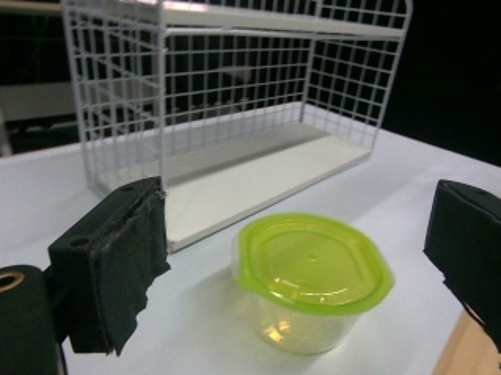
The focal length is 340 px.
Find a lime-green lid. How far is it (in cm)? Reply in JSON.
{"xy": [313, 267], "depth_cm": 23.0}
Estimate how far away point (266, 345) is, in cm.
24.0
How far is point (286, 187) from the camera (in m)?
0.421
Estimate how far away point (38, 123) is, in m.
1.842
